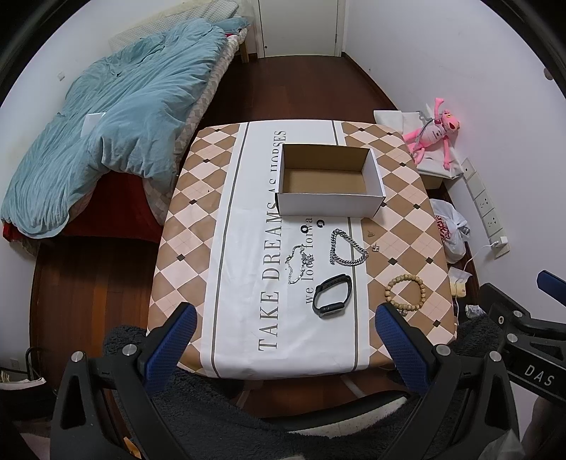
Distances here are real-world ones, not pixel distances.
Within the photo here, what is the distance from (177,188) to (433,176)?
98.8 cm

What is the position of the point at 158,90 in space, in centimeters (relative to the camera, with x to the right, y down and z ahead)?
(-35.9, -43.2, 43.3)

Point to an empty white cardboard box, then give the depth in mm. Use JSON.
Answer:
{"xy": [329, 182], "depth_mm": 425}

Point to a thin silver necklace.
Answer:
(299, 263)

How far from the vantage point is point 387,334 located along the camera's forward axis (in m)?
0.10

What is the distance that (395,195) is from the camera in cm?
40.9

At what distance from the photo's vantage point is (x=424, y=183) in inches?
32.18

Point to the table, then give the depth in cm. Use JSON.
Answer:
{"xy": [197, 219], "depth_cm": 40.5}

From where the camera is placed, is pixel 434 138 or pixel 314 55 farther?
pixel 314 55

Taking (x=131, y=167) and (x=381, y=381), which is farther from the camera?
(x=381, y=381)

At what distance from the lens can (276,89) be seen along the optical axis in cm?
141.1

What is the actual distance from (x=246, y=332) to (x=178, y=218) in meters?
0.26

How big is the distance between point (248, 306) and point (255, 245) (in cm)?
10.7

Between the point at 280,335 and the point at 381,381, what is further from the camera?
the point at 381,381

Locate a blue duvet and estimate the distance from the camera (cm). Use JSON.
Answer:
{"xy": [116, 123], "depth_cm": 35.1}

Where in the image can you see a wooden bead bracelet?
(405, 292)

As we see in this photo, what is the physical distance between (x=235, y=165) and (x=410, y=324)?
0.47 metres

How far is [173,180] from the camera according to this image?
1.642 ft

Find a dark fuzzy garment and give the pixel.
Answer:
(248, 424)

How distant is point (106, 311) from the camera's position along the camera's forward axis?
753mm

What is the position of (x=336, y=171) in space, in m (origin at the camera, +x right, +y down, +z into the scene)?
(0.112, -0.147, 0.437)

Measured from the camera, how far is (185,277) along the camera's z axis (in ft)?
1.17

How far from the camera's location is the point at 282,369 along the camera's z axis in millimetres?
294
